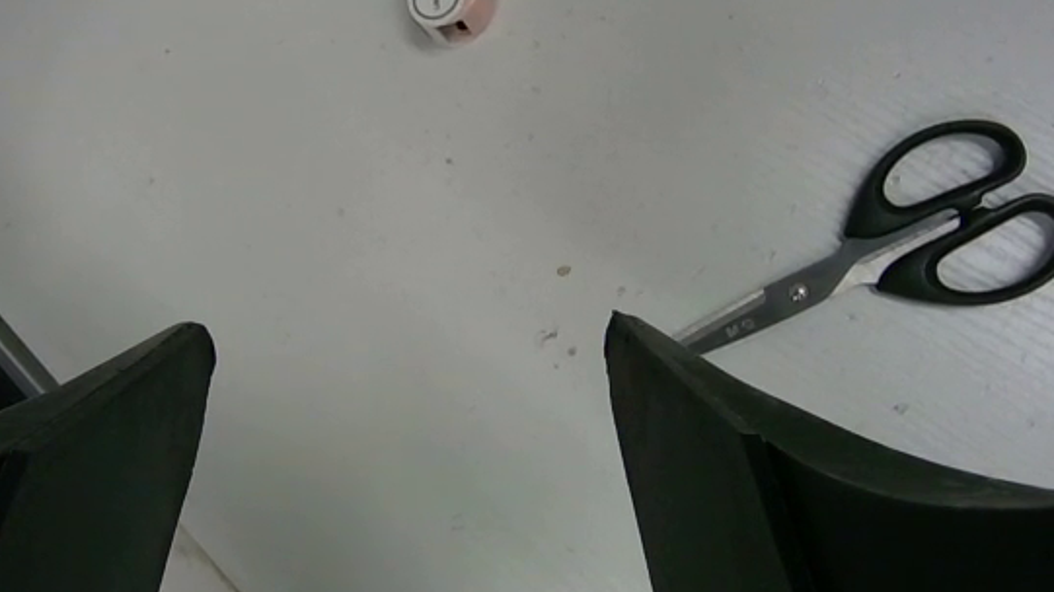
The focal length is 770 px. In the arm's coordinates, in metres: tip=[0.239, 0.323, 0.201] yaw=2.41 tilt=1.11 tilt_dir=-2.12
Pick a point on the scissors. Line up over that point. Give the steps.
Scissors: at (891, 252)
Where the gripper would land: (576, 367)
Offset right in the picture ~ 0.115 m
Offset up in the picture ~ 0.036 m
Picture right, in the arm's axes = (cos(yaw), sin(yaw)) = (cos(2.41), sin(2.41)) = (-0.744, 0.668)
Picture up, in the arm's axes = (-sin(yaw), cos(yaw)) = (-0.668, -0.744)
Move = offset right * picture right + offset up * picture up = 0.115 * (-0.744, 0.668) + 0.036 * (-0.668, -0.744) = (-0.110, 0.050) m
Goal = tip + move = (0.239, 0.323) + (-0.110, 0.050) = (0.129, 0.373) m
Length of the move = sqrt((-0.110)**2 + 0.050**2) = 0.121 m
Lined up before the move (within 0.02 m)? 0.121 >= 0.02, so no
